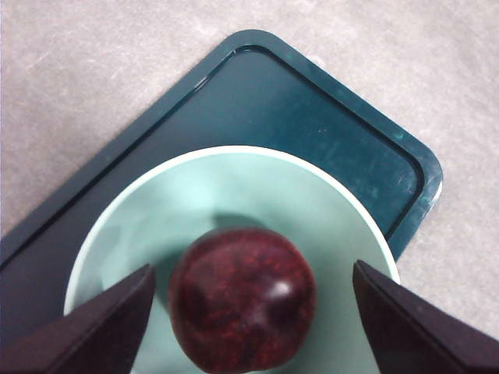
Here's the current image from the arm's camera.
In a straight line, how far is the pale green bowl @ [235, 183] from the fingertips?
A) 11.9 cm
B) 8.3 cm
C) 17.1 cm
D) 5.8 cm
D)
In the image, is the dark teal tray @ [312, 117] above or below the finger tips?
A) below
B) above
B)
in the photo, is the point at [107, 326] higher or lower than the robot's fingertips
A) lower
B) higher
A)
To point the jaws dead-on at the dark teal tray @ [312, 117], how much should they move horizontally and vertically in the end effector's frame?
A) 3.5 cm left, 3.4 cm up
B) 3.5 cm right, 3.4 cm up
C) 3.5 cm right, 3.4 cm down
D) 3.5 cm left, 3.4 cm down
B)
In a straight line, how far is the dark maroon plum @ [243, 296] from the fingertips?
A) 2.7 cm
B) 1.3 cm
B)
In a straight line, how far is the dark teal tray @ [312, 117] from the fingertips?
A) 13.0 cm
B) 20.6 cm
A)
